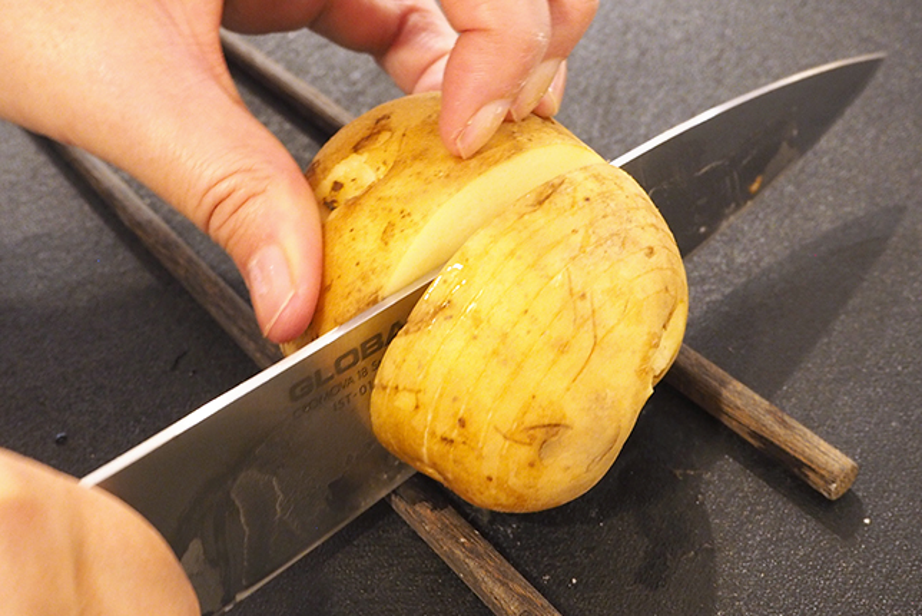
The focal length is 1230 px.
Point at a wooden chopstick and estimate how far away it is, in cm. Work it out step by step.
Location: (686, 367)
Endpoints: (222, 36), (849, 487)
Size in pixels = √((849 − 222)² + (487 − 36)²) = 772 px
True size ≈ 17.9 cm
Depth = focal length × true size / size in pixels = 1230 × 17.9 / 772 = 28.5 cm
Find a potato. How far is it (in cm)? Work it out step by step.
Location: (501, 301)
Endpoints: (398, 100), (596, 482)
Size in pixels = √((596 − 398)² + (482 − 100)²) = 430 px
True size ≈ 8.4 cm
Depth = focal length × true size / size in pixels = 1230 × 8.4 / 430 = 24.0 cm
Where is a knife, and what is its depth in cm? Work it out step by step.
Location: (318, 393)
Endpoints: (163, 530), (874, 55)
Size in pixels = √((874 − 163)² + (530 − 55)²) = 855 px
True size ≈ 17.4 cm
Depth = focal length × true size / size in pixels = 1230 × 17.4 / 855 = 25.0 cm
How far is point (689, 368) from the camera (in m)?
0.290
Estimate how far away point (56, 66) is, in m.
0.262
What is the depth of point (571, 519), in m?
0.274
